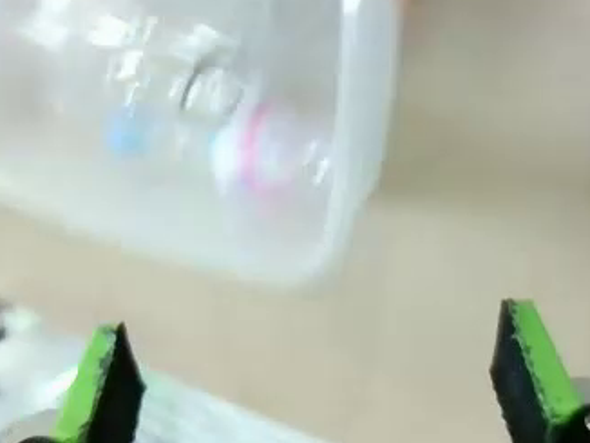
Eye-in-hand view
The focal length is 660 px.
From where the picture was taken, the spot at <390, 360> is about fifty-two centimetres away.
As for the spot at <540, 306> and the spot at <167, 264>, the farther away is the spot at <167, 264>.
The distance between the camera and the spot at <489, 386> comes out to forty-eight centimetres.
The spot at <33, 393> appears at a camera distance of eighty-four centimetres.
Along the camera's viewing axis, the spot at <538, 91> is forty-one centimetres out.
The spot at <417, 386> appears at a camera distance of fifty-one centimetres.
